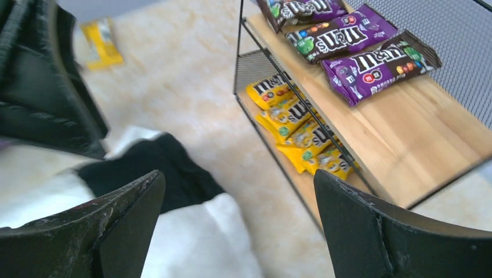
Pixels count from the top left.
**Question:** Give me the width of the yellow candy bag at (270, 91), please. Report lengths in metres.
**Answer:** 0.067 metres.

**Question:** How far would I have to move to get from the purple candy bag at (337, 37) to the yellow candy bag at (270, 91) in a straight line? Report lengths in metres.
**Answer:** 0.169 metres.

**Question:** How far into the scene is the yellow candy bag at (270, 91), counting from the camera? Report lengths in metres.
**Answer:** 0.438 metres.

